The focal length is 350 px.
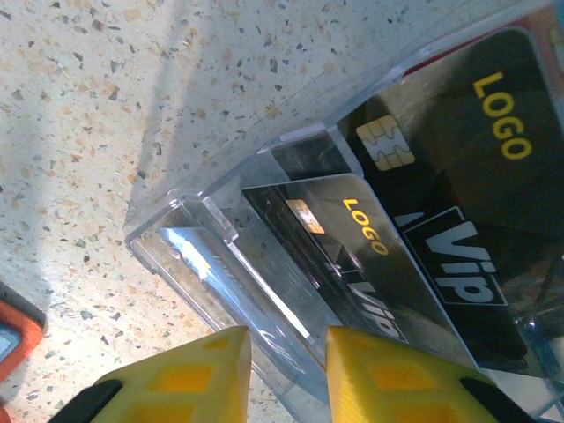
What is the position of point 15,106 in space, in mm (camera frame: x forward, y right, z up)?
(106, -83, 34)

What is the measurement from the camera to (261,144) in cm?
13.1

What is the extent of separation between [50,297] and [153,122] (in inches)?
2.78

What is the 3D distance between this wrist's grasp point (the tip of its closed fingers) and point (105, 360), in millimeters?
79

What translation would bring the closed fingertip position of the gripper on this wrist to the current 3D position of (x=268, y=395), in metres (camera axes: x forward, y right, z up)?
(0.060, -0.008, -0.046)

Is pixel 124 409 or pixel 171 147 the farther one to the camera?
pixel 171 147

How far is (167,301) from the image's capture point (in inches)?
5.18

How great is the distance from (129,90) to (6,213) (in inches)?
2.22

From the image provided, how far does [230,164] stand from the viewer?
129mm

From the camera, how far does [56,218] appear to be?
0.377 feet

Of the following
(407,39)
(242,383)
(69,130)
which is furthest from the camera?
(407,39)

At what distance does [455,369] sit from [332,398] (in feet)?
0.105

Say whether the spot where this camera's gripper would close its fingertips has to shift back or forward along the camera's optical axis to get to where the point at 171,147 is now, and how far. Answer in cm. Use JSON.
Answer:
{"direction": "forward", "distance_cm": 2.9}

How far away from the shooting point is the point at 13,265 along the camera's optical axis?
11.4cm

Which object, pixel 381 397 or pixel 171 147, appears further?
pixel 171 147

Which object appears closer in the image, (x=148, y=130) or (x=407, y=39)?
(x=148, y=130)

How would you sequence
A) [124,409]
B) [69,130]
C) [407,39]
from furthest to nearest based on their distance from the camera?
1. [407,39]
2. [69,130]
3. [124,409]

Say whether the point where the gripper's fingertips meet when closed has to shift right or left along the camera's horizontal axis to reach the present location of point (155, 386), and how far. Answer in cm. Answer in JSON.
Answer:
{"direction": "left", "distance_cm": 2.6}

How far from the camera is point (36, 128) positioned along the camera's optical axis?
0.108 meters

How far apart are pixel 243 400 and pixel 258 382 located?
76mm

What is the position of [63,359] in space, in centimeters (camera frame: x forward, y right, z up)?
(12.4, -8.0, -5.2)

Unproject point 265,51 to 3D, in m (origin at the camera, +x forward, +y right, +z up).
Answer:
(0.126, -0.006, 0.060)

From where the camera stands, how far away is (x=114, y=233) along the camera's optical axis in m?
0.121

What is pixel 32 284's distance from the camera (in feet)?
0.381

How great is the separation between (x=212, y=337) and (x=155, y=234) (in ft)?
0.187

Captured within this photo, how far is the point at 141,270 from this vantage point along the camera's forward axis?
12.6cm

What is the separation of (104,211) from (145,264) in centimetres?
2.4
